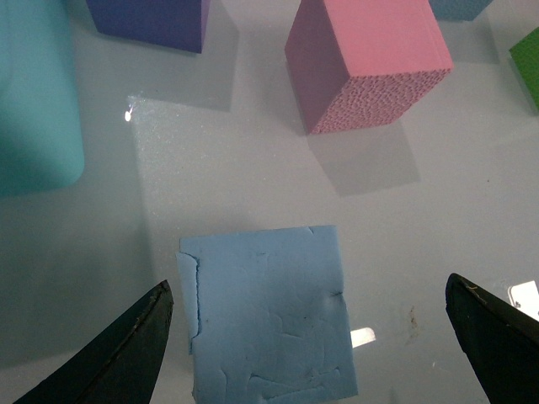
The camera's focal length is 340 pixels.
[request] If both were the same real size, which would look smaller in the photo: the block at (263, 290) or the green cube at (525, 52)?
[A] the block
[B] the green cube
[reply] [B] the green cube
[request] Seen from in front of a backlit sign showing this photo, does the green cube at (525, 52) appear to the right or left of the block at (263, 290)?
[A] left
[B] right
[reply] [B] right
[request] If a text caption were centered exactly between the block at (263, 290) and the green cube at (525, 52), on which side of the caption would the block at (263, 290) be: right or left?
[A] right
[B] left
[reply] [B] left
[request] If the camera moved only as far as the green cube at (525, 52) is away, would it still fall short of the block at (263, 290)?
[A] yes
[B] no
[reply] [B] no
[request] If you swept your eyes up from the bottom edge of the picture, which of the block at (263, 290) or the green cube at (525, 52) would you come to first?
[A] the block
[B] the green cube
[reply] [A] the block
